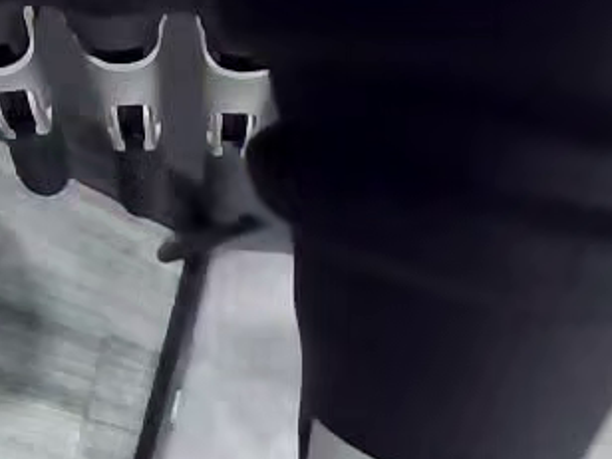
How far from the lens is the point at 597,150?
4.8cm

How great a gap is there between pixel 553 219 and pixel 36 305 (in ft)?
2.115

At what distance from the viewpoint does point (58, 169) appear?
16.3 cm

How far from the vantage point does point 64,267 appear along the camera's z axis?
64.2 centimetres

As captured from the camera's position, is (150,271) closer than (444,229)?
No

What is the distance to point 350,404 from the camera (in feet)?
0.207

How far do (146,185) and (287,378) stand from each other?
1.295 feet

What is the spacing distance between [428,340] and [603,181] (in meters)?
0.019

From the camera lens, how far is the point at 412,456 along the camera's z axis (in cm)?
6.1

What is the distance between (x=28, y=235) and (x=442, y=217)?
0.651 metres

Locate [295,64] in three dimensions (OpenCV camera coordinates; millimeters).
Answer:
(-1, -14, 54)

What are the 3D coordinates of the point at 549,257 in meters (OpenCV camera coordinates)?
(0.020, 0.002, 0.051)

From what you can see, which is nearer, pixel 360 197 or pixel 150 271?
pixel 360 197

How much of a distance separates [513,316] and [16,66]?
0.321 feet

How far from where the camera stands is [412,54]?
48mm

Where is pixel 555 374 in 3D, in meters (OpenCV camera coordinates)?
(0.021, 0.012, 0.051)

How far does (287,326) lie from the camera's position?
21.96 inches

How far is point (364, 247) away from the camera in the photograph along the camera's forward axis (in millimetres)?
55

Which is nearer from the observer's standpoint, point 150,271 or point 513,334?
point 513,334

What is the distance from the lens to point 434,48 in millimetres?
47
